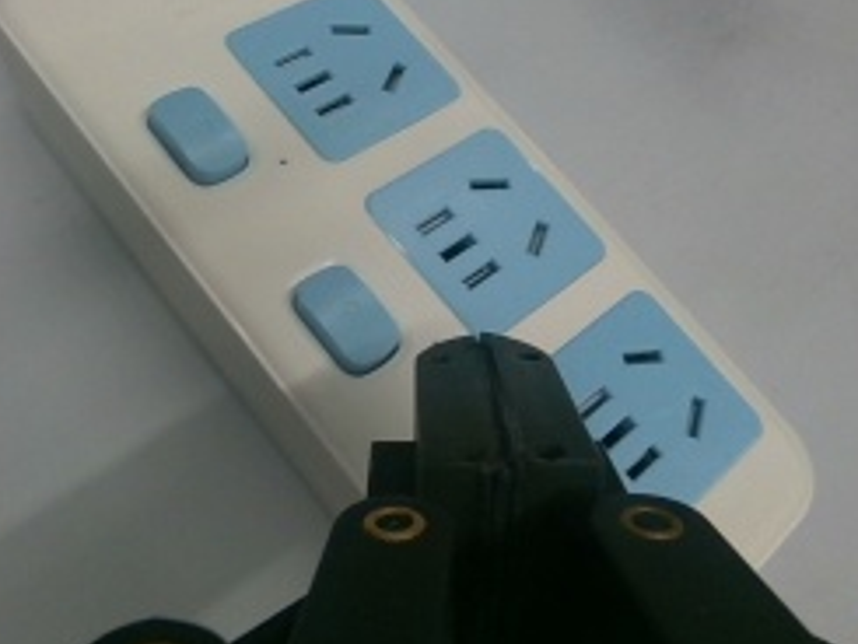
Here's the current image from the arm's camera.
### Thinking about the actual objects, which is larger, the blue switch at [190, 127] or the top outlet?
The top outlet.

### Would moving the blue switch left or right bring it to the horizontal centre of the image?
Right.

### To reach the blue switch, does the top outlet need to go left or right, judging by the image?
Left.

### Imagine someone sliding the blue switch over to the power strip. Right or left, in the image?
Right.

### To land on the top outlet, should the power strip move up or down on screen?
Up.

